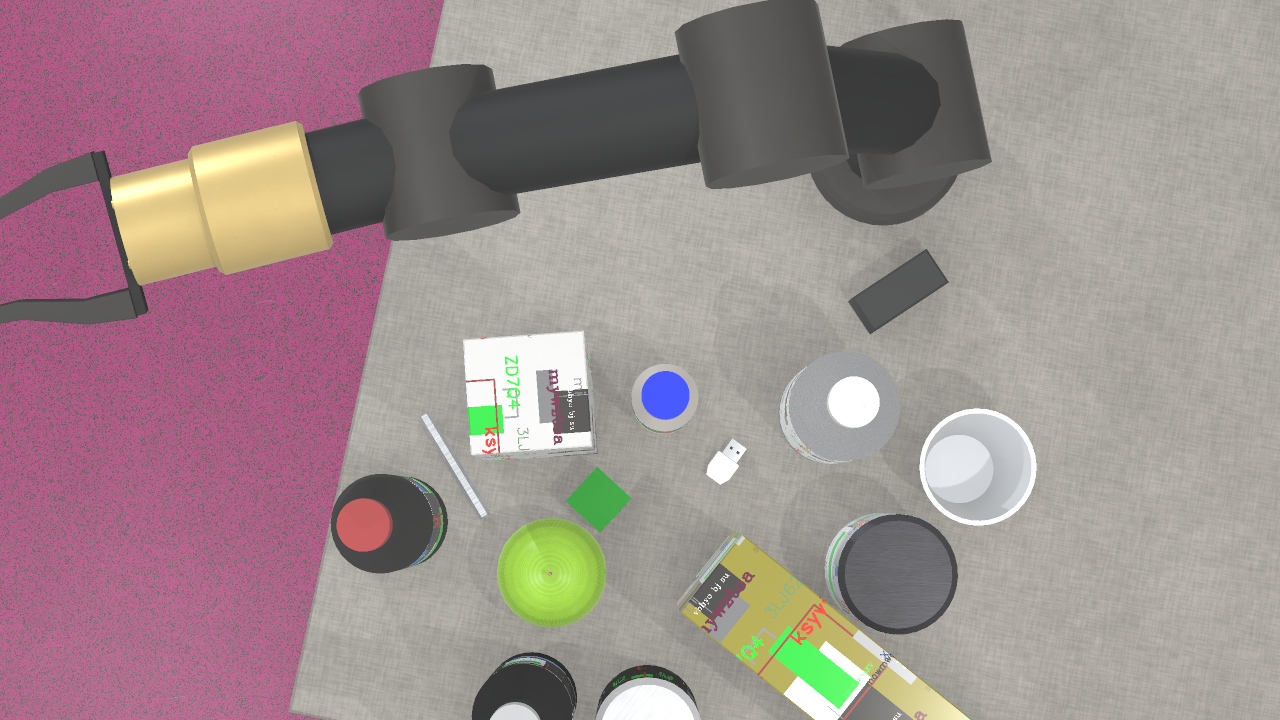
The spot at (285,204) is at a depth of 1.32 metres.
In this photo, of the USB stick near (725,462) and the spot at (567,105), the more distant one is the USB stick near (725,462).
In camera coordinates, the bottle near (388,523) has a depth of 1.36 metres.
By my estimate, the can near (891,572) is 1.48 metres from the camera.
The actual distance between the bottle near (388,523) and the box near (530,396) is close to 0.11 metres.
The depth at the box near (530,396) is 1.38 metres.
